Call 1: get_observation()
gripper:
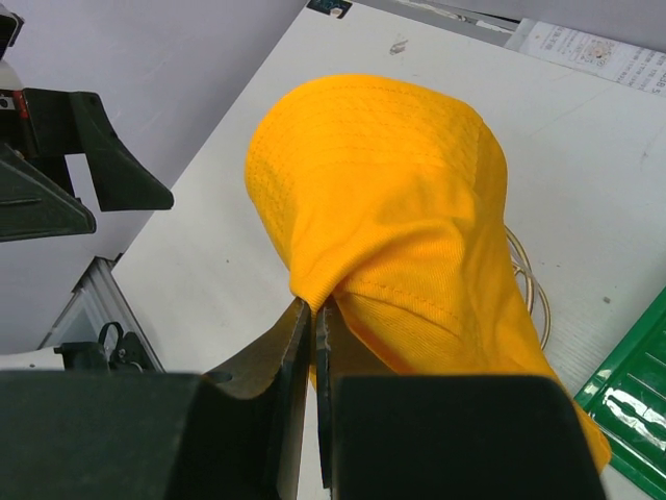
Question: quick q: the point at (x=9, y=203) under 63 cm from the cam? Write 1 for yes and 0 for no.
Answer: 1

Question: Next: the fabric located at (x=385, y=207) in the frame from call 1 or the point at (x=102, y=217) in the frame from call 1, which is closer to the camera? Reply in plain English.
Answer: The fabric located at (x=385, y=207) in the frame from call 1 sits closer.

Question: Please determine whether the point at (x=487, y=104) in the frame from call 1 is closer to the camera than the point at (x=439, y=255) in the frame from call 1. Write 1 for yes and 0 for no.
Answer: 0

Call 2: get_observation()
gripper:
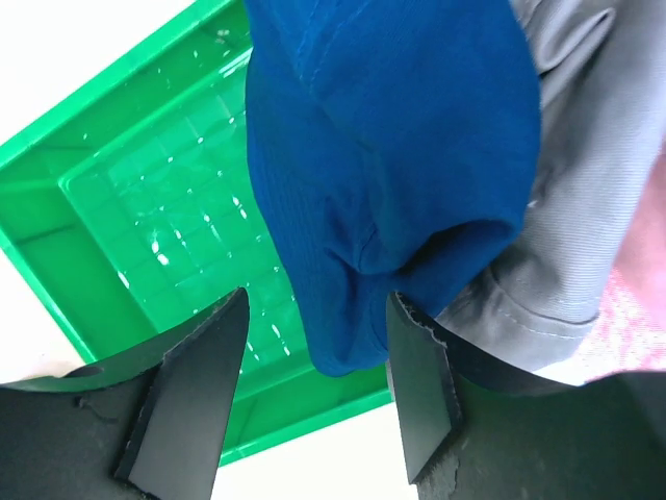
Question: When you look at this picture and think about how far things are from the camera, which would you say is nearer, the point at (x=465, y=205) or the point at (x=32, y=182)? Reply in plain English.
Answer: Closer: the point at (x=465, y=205)

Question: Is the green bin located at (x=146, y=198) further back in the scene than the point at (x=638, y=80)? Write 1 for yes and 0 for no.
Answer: 1

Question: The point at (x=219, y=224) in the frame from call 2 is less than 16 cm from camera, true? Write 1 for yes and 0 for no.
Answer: 0

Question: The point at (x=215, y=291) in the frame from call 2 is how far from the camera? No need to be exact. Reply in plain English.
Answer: Its depth is about 31 cm.

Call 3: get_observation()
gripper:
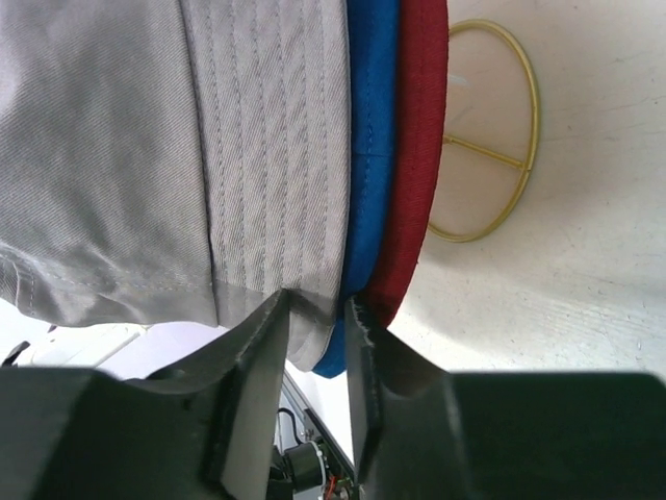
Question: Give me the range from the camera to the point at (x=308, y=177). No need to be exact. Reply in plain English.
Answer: Roughly 13 cm from the viewpoint.

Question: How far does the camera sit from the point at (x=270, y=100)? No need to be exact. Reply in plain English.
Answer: It's about 12 cm away.

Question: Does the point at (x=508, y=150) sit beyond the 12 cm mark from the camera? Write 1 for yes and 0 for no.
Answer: 1

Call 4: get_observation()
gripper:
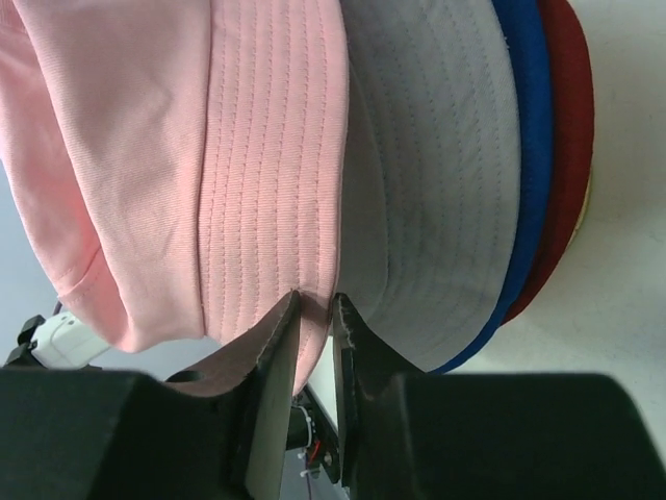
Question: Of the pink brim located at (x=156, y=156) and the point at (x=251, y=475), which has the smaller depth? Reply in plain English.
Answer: Closer: the point at (x=251, y=475)

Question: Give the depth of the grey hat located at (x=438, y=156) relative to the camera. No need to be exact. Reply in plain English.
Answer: Around 15 cm.

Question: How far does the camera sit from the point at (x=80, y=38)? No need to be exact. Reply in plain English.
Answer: 14 cm, roughly.

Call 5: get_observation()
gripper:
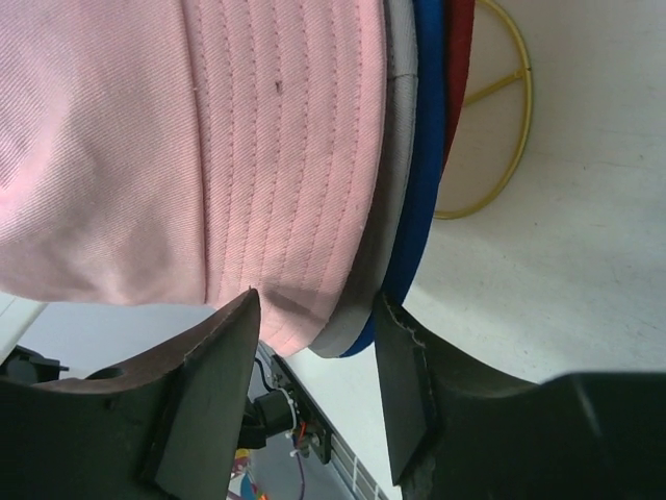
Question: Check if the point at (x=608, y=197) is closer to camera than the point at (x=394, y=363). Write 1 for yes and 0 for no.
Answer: 0

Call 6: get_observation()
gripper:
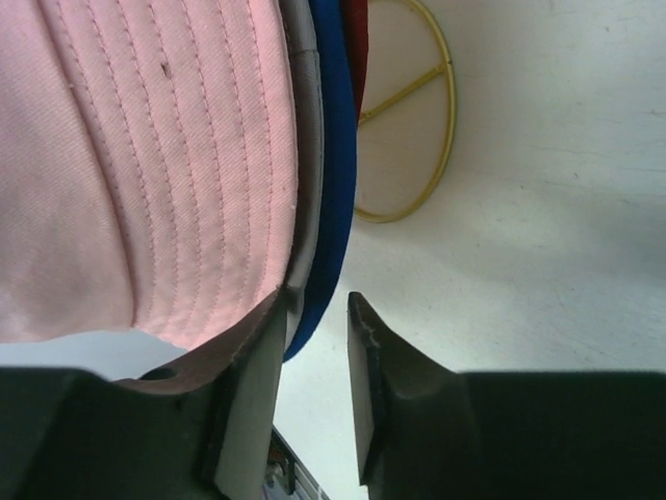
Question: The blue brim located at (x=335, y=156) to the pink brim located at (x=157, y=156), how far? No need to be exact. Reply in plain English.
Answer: Close to 5 cm.

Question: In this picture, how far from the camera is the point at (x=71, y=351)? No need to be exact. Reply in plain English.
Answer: About 72 cm from the camera.

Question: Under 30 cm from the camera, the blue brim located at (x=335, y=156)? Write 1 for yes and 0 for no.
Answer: 1

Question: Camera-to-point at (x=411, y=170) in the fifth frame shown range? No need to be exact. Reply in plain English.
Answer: That's 13 cm.

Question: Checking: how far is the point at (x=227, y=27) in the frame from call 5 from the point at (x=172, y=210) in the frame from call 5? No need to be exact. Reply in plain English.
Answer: That's roughly 6 cm.

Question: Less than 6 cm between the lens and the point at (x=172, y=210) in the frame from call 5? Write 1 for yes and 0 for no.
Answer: 0

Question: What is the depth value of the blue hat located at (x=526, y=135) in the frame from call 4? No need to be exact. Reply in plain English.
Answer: Looks like 14 cm.

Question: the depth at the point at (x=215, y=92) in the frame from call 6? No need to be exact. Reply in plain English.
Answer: About 11 cm.

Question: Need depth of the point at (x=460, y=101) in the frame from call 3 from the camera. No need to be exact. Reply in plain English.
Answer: 27 cm or so.

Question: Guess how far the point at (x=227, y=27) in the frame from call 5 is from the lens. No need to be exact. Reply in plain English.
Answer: About 11 cm from the camera.

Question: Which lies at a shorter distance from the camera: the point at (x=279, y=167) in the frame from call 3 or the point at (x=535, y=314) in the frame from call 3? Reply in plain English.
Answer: Looks like the point at (x=279, y=167) in the frame from call 3.

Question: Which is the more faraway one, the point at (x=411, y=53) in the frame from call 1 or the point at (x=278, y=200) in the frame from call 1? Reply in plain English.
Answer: It's the point at (x=411, y=53) in the frame from call 1.

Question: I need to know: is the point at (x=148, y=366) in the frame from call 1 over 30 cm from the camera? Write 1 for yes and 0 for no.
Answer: 1

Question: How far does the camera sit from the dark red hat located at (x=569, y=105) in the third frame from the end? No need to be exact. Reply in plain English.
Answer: 14 cm or so.

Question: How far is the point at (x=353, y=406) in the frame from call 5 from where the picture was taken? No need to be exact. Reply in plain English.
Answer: Depth: 49 cm.

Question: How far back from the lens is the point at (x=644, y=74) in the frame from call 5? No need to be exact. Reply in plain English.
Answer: It's 18 cm away.

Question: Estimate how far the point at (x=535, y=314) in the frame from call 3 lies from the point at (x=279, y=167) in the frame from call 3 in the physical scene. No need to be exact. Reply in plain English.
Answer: I get 19 cm.

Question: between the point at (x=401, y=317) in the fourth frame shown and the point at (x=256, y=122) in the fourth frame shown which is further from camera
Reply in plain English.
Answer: The point at (x=401, y=317) in the fourth frame shown, it's more distant.

